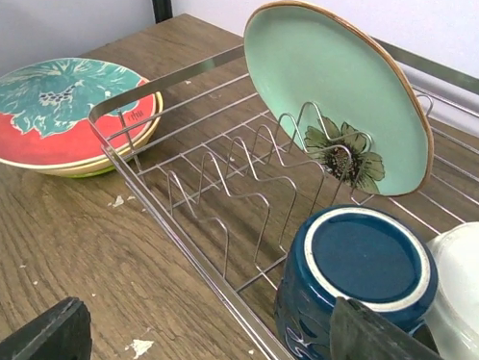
**Is the dark blue mug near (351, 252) less than 30 cm from where the fingers end?**
yep

**Tell me how much farther the gripper must advance to line up with the plate near (306, 56). Report lengths in centimeters.**
Still 26.2 cm.

**Gripper needs to face the plate near (306, 56). What's the shift across and up/down in centimeters?**
Adjust 8.1 cm right and 3.7 cm up.

